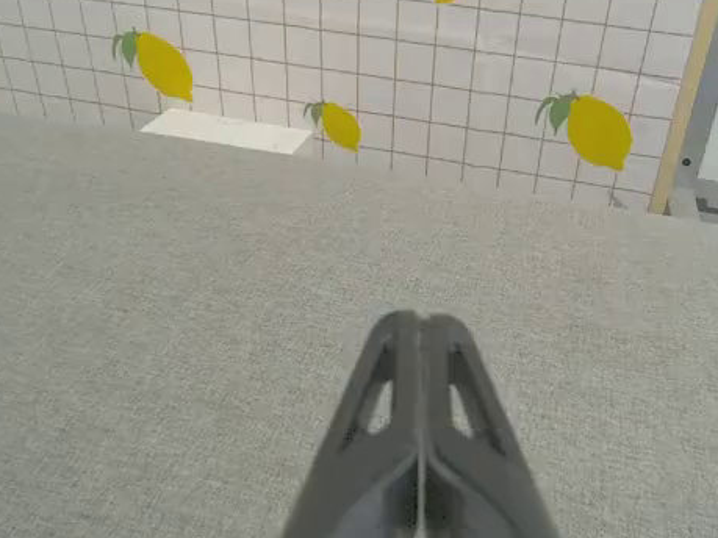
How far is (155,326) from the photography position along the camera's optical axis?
0.341 m

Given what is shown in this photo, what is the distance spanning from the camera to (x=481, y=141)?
97.3cm

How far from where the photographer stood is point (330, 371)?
31.8 cm

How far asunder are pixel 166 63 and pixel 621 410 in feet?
2.933

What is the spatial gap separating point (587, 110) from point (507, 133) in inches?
3.97

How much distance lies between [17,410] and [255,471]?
0.098m

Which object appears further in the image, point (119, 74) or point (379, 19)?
point (119, 74)

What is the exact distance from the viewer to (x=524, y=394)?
310 millimetres

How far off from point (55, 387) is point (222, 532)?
100 millimetres

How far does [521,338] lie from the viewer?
340mm

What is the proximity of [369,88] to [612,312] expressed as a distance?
0.677 m

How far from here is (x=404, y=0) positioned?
906 millimetres

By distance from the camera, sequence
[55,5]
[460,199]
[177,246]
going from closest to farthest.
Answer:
[177,246] → [460,199] → [55,5]

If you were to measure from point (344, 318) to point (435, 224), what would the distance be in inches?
4.12

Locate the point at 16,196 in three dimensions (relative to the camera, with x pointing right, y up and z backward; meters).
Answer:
(-0.189, 0.040, -0.435)

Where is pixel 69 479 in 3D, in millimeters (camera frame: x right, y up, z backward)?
(-101, -74, -275)

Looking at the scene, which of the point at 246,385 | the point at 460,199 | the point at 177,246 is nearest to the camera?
the point at 246,385

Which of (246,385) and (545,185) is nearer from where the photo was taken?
(246,385)

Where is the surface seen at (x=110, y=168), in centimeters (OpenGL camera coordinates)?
(-15.0, 6.1, -47.7)

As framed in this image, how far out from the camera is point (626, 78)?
0.876 meters

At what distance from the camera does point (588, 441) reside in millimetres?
291

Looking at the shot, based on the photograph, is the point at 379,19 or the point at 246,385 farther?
the point at 379,19

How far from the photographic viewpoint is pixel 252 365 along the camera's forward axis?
0.321 metres
